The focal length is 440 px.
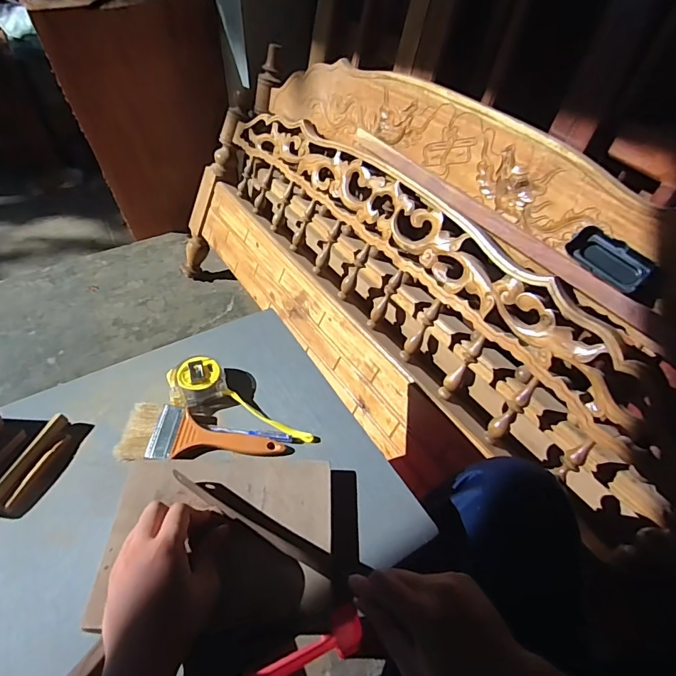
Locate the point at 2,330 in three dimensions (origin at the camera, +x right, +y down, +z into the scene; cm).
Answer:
(-103.3, -2.4, 133.6)

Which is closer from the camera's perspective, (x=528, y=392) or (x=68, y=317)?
(x=528, y=392)

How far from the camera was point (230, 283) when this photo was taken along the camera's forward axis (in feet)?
5.10

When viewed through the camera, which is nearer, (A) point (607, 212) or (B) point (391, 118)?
(A) point (607, 212)

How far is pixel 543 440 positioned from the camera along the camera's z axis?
0.81m

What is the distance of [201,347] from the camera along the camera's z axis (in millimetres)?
613

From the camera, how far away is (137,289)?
151.2cm

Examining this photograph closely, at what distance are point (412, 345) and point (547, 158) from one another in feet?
1.25

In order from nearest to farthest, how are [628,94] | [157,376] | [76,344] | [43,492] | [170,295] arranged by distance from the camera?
1. [43,492]
2. [157,376]
3. [628,94]
4. [76,344]
5. [170,295]

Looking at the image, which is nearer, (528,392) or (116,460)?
(116,460)

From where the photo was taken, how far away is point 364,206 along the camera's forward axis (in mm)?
930

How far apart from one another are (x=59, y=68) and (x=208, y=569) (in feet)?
4.87

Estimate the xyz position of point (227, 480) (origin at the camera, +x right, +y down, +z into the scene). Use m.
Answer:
(-0.121, 0.155, 0.476)

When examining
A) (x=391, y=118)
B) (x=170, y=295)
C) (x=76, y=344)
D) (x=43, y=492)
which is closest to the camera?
(x=43, y=492)

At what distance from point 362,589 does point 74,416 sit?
0.40m

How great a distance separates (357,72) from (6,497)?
0.97 m

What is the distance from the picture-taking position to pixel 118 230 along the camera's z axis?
2.13m

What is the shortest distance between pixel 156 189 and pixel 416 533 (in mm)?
1594

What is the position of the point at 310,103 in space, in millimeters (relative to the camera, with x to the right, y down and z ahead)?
(-69, -580, 1088)

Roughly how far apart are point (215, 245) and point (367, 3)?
75.4cm

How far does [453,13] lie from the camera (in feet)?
2.56

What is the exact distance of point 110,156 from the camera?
1496 millimetres

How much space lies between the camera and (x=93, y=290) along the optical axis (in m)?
1.50
